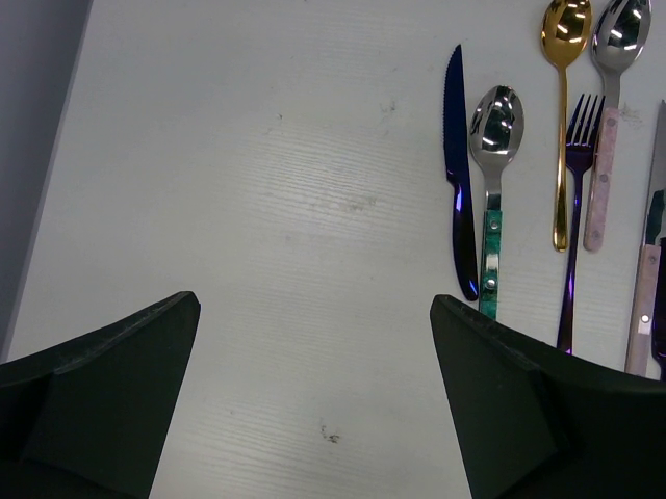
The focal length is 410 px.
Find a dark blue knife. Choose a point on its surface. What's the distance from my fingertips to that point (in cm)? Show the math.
Where the fingertips would meet: at (313, 302), depth ≈ 14.9 cm
Dark blue knife: at (454, 83), depth ≈ 33.8 cm
Forward = object depth - fingertip depth = 33.8 - 14.9 = 18.9 cm
Right of the fingertips ≈ 11.0 cm
Down from the fingertips ≈ -16.1 cm
Total distance = sqrt(forward^2 + right^2 + down^2) = sqrt(18.9^2 + 11.0^2 + (-16.1)^2) = 27.2 cm
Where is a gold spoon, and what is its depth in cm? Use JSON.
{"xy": [567, 20], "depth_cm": 31.8}
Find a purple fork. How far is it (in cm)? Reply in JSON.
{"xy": [584, 127], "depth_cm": 32.6}
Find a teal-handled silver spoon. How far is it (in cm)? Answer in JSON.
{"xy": [497, 120], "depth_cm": 31.1}
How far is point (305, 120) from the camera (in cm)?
34.6
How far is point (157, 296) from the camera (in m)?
0.340
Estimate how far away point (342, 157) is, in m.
0.340
